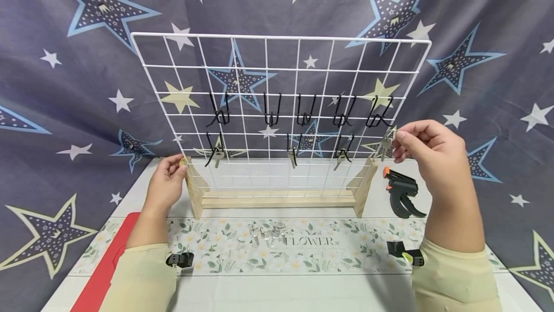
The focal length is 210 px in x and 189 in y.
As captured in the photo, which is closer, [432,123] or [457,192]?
[457,192]

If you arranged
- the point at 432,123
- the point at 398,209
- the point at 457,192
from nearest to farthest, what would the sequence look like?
1. the point at 457,192
2. the point at 432,123
3. the point at 398,209

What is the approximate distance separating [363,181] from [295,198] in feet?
0.642

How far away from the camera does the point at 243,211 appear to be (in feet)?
1.966

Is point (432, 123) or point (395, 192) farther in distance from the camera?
point (395, 192)

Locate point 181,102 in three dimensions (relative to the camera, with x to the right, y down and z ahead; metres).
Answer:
(-0.308, -0.182, 0.637)

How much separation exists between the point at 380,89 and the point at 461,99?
238 mm

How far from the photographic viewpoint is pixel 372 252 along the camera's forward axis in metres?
0.514

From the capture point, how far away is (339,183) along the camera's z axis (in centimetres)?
57.5

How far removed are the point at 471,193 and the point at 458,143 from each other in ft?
0.248

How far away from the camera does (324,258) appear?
19.75 inches

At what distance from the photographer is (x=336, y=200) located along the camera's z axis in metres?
0.615

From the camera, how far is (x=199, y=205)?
0.579 metres

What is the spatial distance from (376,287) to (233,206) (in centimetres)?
40.5

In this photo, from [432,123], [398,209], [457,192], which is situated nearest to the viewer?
[457,192]

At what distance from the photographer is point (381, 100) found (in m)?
0.629

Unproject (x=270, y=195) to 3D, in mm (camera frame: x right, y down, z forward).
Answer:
(-33, 126, 604)

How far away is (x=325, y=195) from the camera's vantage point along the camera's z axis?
60.6cm

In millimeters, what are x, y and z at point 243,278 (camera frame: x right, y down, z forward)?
(-86, 299, 461)

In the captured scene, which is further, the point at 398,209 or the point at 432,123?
the point at 398,209

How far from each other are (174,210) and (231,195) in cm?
17.1

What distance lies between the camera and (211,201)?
60.5 cm

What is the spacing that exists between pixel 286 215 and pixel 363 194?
222 mm
